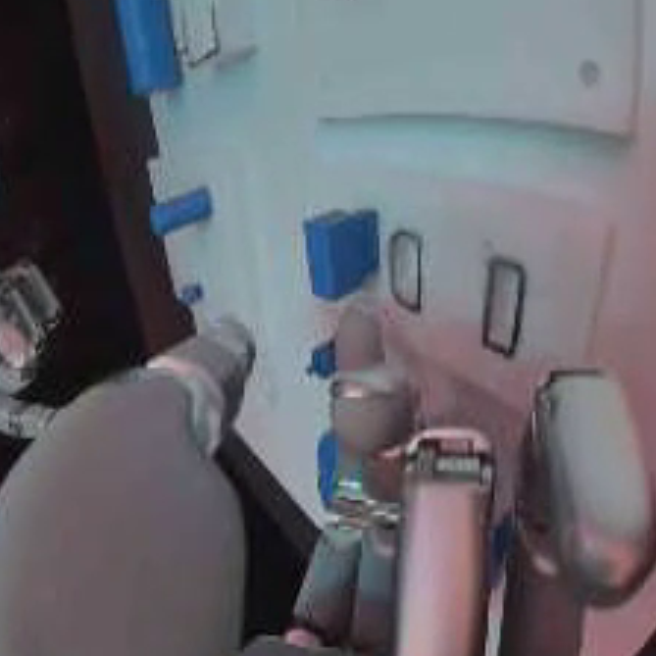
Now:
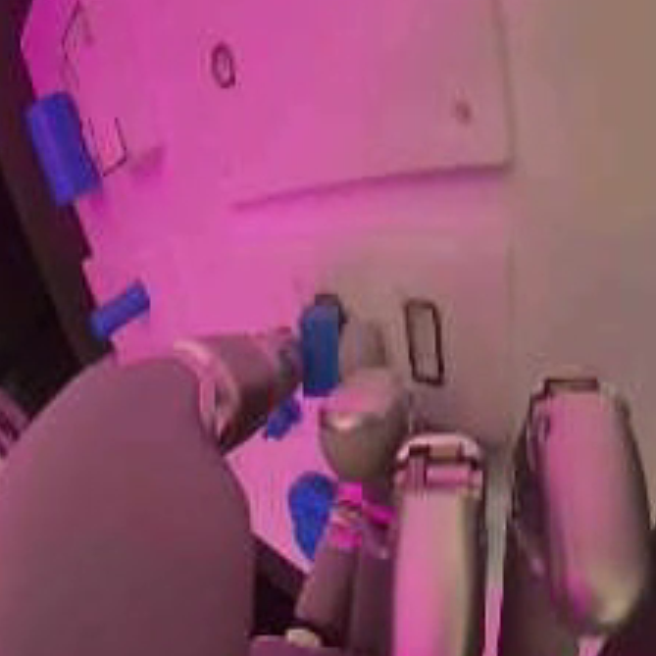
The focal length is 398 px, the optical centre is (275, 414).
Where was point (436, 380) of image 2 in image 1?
[508, 351]
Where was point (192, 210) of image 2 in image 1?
[277, 119]
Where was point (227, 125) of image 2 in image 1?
[333, 34]
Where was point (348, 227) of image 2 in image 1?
[445, 166]
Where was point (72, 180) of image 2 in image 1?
[150, 72]
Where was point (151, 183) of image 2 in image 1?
[237, 84]
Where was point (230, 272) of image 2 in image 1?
[306, 190]
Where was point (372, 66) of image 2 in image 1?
[501, 4]
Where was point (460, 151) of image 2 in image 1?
[580, 112]
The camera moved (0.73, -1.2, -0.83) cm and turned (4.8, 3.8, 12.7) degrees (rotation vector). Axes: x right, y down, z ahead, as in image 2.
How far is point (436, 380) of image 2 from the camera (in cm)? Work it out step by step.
In image 1: (508, 351)
Lens distortion: too large to triangulate
Depth by eye: about 11.9 cm
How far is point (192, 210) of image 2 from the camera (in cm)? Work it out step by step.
In image 1: (277, 119)
Lens distortion: too large to triangulate
Depth by eye: about 17.6 cm
